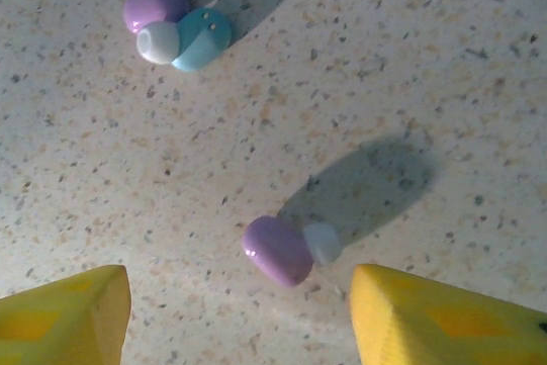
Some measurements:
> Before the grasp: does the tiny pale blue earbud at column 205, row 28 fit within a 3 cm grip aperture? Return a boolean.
True
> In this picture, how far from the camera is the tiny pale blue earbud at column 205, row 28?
The camera is separated from the tiny pale blue earbud at column 205, row 28 by 11.2 cm.
